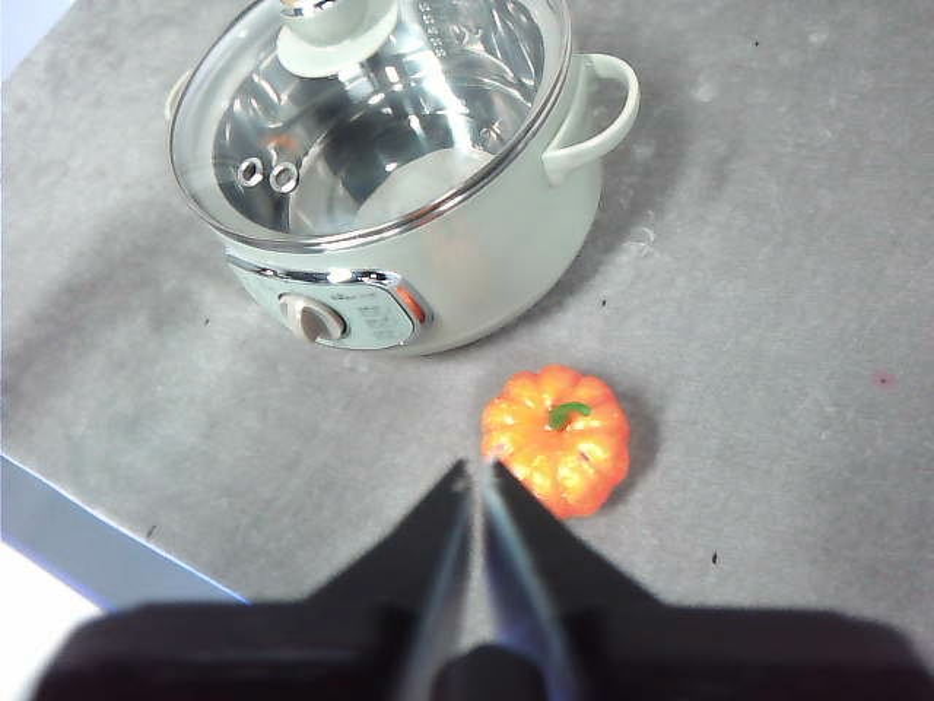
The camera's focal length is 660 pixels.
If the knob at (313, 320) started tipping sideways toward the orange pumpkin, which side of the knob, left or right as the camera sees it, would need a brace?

right

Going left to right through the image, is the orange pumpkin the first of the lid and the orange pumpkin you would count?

no

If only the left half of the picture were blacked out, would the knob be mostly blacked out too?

yes

